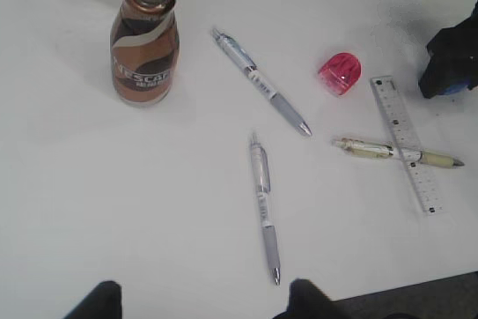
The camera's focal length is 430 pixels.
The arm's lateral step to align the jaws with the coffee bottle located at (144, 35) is 0.042 meters to the left.
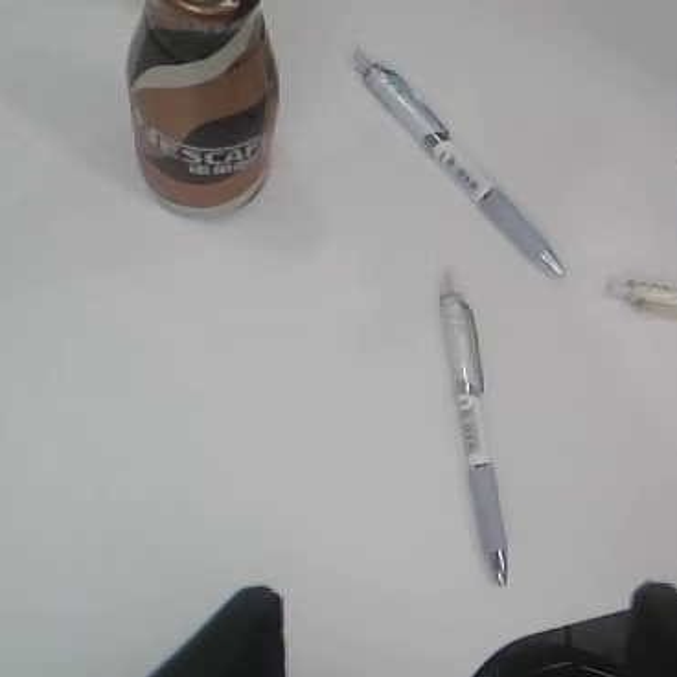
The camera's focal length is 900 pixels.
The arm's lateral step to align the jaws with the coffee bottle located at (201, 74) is 0.087 meters to the left.
